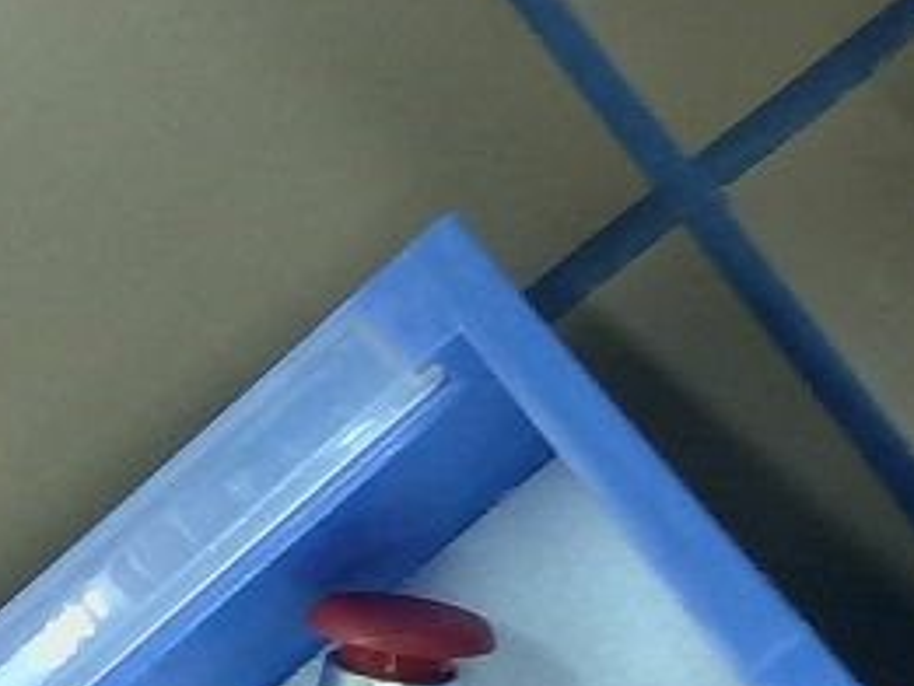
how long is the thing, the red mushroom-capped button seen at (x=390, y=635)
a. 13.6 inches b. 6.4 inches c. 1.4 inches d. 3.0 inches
c. 1.4 inches
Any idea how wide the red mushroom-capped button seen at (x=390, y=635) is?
0.7 inches
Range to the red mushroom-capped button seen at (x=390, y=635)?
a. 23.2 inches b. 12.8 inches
b. 12.8 inches
